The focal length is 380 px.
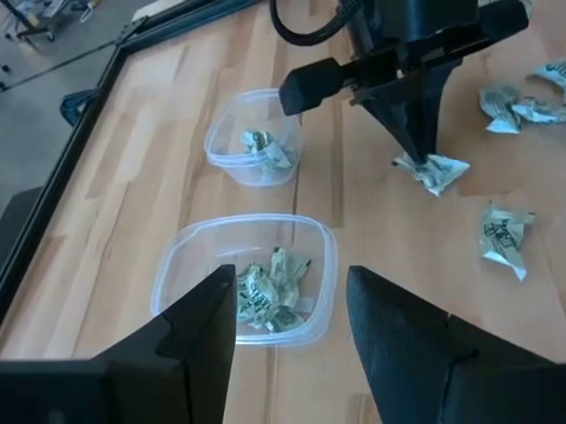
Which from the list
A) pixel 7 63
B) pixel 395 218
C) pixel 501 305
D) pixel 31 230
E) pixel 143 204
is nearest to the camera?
pixel 501 305

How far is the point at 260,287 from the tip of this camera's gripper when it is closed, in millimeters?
177

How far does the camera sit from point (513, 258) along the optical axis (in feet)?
0.81

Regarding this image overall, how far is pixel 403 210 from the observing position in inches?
12.11

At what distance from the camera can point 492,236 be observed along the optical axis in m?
0.27

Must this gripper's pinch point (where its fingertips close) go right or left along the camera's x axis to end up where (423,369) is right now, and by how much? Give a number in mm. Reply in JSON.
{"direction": "right", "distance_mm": 22}

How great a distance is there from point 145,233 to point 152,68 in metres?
0.34

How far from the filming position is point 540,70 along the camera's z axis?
32.3 centimetres

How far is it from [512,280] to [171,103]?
46.3 centimetres

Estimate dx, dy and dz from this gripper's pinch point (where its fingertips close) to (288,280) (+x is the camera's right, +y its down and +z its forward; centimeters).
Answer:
(0.1, 3.2, 17.7)

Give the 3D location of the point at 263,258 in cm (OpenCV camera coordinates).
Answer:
(-1.7, 4.0, 32.9)

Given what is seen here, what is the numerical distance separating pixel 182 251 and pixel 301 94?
0.638ft

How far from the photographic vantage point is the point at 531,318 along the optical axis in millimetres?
236

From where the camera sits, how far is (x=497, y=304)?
0.811ft

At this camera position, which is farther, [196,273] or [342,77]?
[196,273]

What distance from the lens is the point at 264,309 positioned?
277 millimetres

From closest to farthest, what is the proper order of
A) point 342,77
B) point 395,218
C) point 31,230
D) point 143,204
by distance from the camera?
point 342,77 < point 395,218 < point 143,204 < point 31,230

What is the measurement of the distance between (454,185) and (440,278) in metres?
0.08

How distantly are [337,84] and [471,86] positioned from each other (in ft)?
0.48

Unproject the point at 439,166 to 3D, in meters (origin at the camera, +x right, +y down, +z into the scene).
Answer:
(0.123, -0.036, 0.310)

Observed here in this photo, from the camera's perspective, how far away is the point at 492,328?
0.791 feet

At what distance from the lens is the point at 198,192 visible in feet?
1.35

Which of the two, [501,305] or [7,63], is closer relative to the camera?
[501,305]

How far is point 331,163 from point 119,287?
24.7 centimetres

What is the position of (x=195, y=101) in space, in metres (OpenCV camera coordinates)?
(-0.120, -0.150, 0.514)

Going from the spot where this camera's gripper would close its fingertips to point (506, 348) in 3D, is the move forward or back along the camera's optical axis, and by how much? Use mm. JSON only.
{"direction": "back", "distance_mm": 46}

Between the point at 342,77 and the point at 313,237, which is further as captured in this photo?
the point at 313,237
